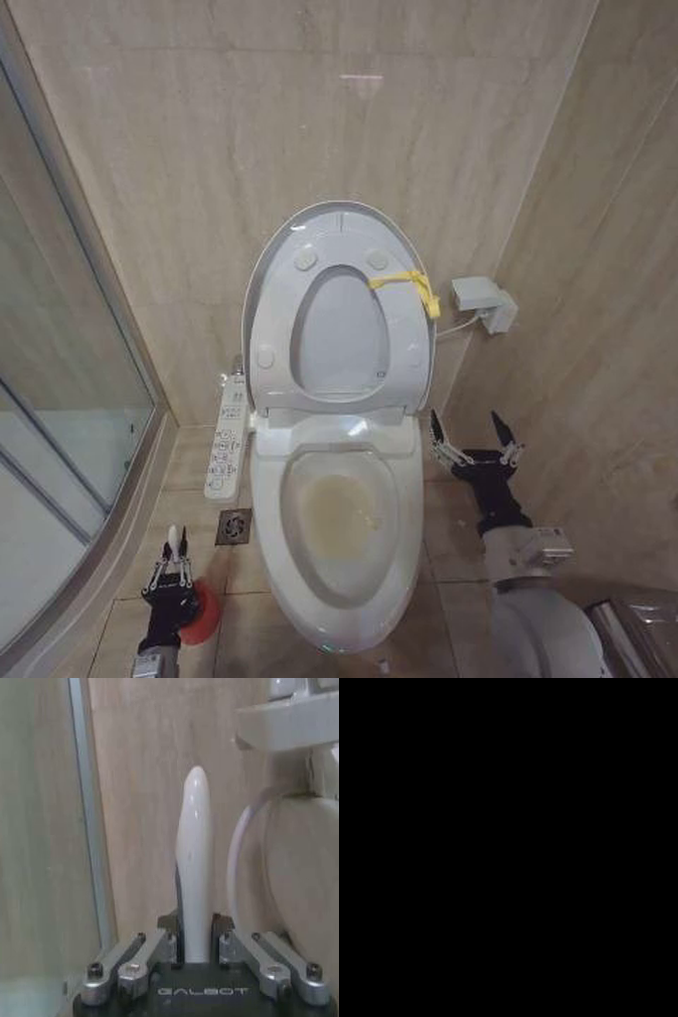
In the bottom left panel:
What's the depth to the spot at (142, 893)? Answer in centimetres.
It's roughly 69.2 cm from the lens.
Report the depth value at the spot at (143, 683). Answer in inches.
It's about 26.7 in away.
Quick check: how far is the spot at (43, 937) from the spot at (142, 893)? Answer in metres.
The distance is about 0.197 m.
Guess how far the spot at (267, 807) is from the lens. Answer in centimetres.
That's 51.7 cm.
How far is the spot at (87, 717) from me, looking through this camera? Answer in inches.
I'd estimate 27.4 in.
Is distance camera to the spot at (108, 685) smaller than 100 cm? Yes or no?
yes
